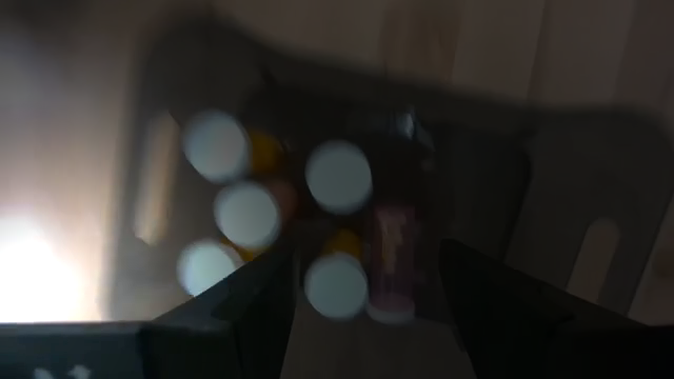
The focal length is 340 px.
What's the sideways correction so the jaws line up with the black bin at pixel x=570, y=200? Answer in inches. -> right by 4.9 in
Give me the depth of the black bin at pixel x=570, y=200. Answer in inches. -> approximately 7.9 in
